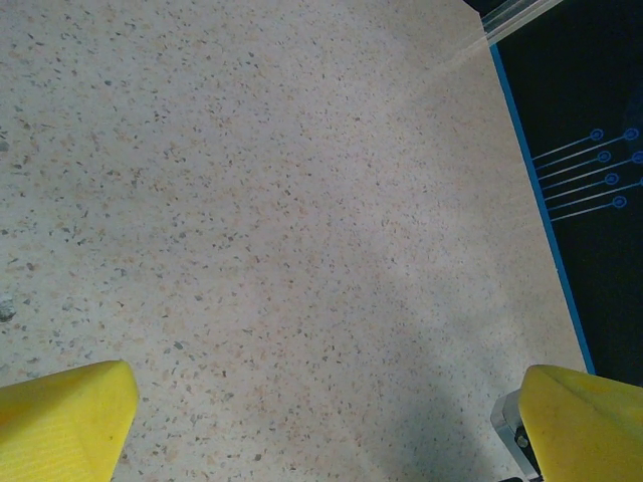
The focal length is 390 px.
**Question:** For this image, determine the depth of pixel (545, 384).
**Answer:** 83 mm.

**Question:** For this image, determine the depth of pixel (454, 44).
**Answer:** 550 mm.

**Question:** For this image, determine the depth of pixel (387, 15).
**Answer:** 439 mm.

